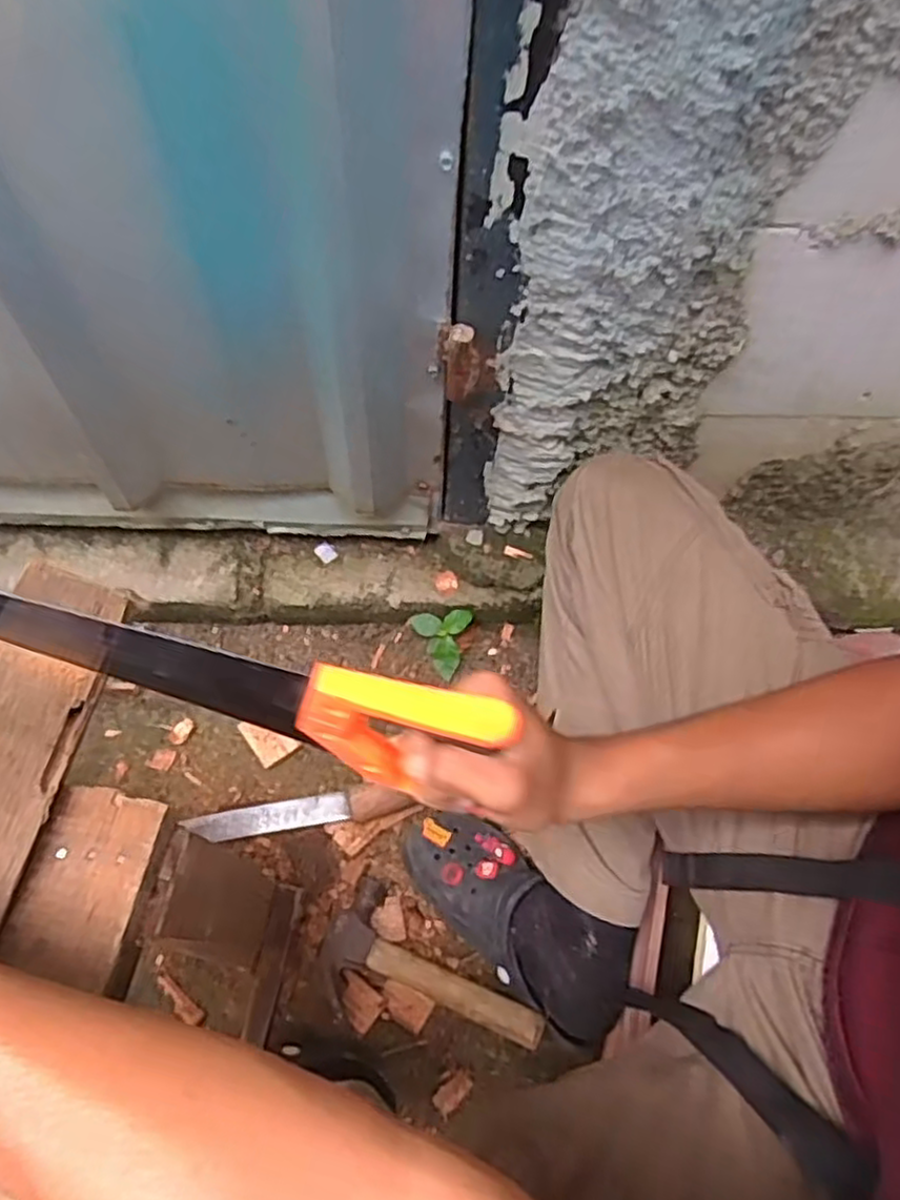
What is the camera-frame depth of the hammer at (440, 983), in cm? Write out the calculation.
Opposite edges: (331, 926), (537, 1049)
Real size across the view ≈ 22.2 cm
Apparent size = √((537 − 331)² + (1049 − 926)²) = 240 px
Focal length ≈ 730 px
Distance = focal length × real size ÷ apparent size = 730 × 22.2 ÷ 240 = 67.5 cm
